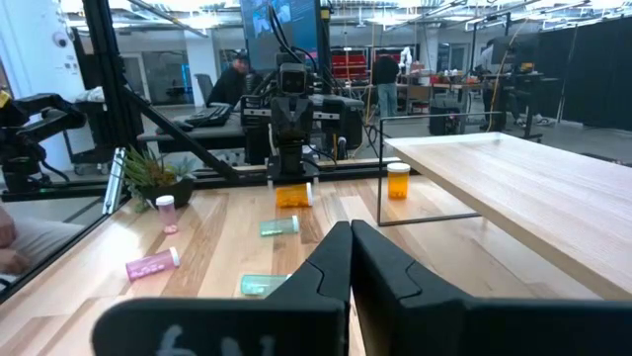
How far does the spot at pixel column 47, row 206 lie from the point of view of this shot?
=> Looks like 692 millimeters.
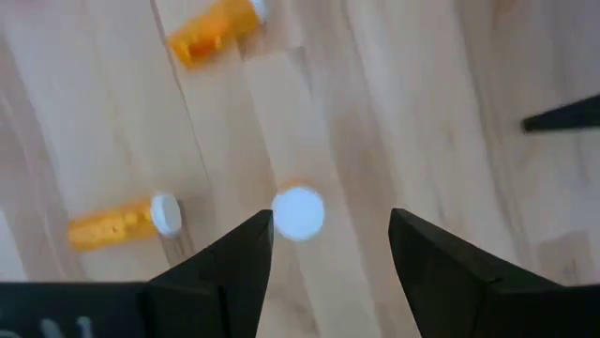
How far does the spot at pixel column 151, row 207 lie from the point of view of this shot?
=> Looks like 182 millimeters.
